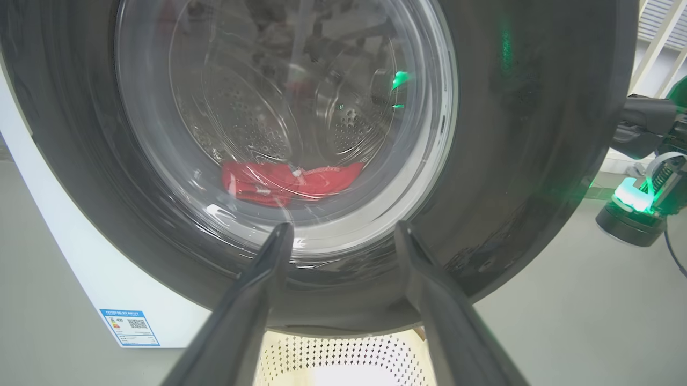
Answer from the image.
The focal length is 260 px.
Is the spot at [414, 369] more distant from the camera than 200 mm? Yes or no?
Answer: Yes.
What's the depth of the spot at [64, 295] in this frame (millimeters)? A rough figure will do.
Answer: ~526 mm.
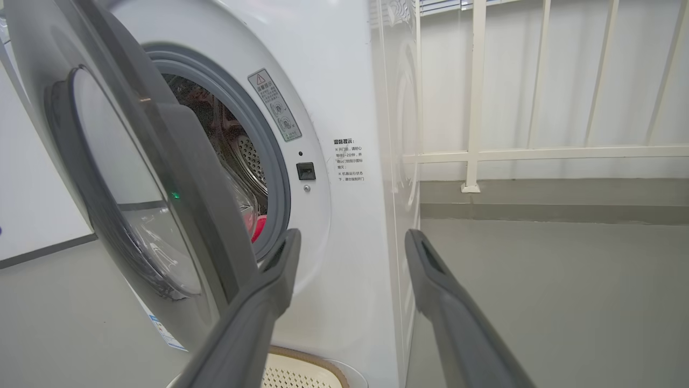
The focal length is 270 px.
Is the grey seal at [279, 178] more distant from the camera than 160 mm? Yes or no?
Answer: Yes.
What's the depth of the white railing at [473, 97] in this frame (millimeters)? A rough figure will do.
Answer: ~904 mm.
